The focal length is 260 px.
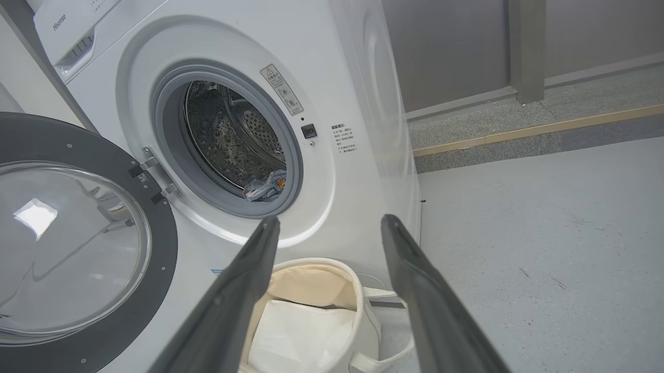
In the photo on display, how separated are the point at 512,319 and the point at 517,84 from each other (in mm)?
941

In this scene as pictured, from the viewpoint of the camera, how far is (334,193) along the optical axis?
46.5 cm

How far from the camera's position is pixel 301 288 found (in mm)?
596

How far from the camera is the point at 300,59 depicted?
35.3 centimetres

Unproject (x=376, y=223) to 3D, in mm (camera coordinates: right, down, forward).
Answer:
(87, 71, 474)

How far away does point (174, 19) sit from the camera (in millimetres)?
379

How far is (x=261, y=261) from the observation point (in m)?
0.08

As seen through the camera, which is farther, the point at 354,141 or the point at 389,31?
the point at 389,31

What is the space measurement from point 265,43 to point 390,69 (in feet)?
1.18

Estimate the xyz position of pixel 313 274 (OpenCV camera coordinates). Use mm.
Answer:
(-36, 201, 574)

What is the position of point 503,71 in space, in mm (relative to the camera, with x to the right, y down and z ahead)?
(739, -485, 1052)

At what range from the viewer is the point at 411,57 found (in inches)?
43.85

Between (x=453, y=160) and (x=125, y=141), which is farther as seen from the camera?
(x=453, y=160)

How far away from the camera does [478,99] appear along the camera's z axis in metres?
1.13

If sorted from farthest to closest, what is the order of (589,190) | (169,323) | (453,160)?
1. (453,160)
2. (169,323)
3. (589,190)

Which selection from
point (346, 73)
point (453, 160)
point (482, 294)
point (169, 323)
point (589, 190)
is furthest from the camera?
point (453, 160)

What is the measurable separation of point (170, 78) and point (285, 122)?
229 mm

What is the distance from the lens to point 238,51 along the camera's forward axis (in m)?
0.39

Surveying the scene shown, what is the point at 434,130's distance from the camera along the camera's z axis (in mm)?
1106

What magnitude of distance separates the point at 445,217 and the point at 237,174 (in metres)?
0.65

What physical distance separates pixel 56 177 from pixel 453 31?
130.9cm

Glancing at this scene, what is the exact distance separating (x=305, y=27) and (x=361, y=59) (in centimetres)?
11.0

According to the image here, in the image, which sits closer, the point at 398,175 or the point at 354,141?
the point at 354,141
